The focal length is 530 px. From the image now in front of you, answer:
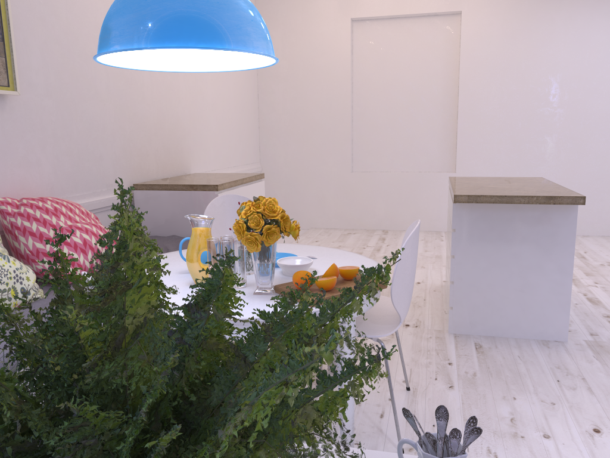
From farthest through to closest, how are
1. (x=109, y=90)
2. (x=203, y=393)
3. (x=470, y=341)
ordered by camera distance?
(x=109, y=90), (x=470, y=341), (x=203, y=393)

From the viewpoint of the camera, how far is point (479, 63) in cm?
587

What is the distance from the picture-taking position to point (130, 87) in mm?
3803

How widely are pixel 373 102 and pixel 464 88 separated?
1055mm

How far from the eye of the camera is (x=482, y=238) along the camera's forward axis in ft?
9.84

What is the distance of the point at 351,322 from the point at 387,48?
16.6 feet

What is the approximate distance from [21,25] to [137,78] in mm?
1129

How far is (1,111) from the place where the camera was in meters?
2.68

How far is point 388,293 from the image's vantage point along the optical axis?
155 inches

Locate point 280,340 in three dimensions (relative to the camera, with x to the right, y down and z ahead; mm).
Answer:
(-21, 96, 455)

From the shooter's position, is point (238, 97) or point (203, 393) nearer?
point (203, 393)

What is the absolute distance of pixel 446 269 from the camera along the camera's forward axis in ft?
12.7

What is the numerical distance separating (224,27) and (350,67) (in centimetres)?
500

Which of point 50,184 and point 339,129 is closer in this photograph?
point 50,184

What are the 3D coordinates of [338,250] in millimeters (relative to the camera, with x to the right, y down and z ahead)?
(162, 102, 2536)

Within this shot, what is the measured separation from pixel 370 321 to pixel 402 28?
4.88 metres

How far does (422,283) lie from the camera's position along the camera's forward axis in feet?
13.7

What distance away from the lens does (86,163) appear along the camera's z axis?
3.35 meters

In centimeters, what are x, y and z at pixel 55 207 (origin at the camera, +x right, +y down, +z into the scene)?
(-126, -11, 268)

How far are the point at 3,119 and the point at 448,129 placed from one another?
4.80 m

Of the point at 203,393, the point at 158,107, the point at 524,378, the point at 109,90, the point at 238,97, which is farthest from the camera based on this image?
the point at 238,97

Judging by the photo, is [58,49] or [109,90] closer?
[58,49]

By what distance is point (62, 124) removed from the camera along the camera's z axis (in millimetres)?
3120
